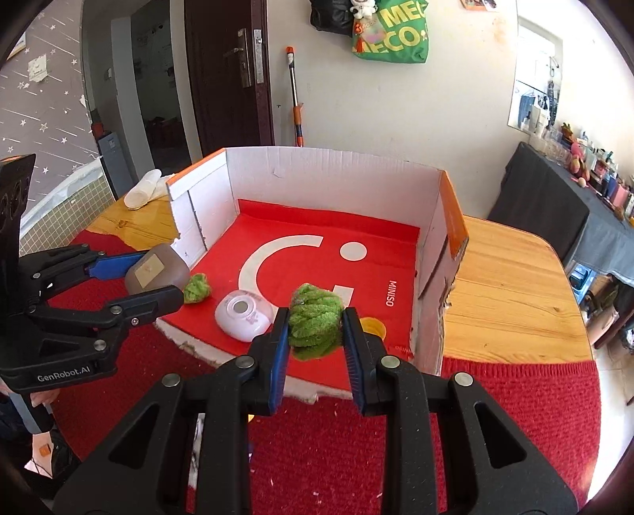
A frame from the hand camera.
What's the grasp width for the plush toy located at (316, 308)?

Around 2.3 centimeters, I'd say.

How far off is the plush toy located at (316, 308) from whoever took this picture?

That's 10.8 centimeters.

